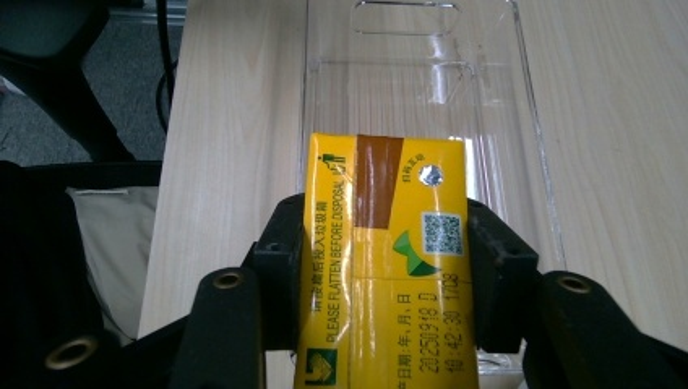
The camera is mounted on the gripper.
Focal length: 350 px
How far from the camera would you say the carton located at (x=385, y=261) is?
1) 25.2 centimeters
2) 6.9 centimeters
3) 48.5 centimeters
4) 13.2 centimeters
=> 2)
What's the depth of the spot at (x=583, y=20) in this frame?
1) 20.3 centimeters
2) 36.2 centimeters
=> 2)
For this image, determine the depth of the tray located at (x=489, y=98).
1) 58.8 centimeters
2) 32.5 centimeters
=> 2)
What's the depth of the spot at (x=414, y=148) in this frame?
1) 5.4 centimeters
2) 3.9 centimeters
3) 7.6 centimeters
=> 3)
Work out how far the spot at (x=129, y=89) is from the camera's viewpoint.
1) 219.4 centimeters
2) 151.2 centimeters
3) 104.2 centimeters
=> 3)
